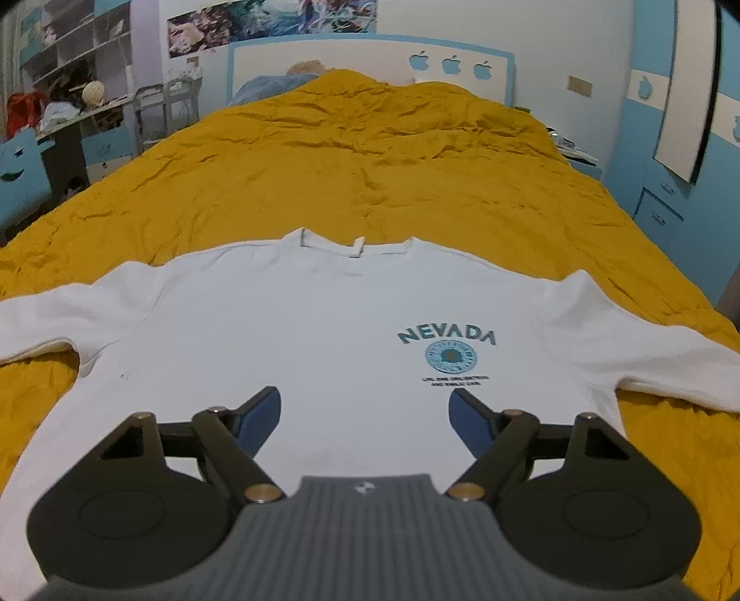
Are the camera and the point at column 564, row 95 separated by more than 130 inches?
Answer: no
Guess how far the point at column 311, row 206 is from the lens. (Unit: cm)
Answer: 55.9 centimeters
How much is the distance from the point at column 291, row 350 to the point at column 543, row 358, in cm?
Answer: 23.8 centimeters
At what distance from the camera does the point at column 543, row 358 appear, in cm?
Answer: 30.0 centimeters
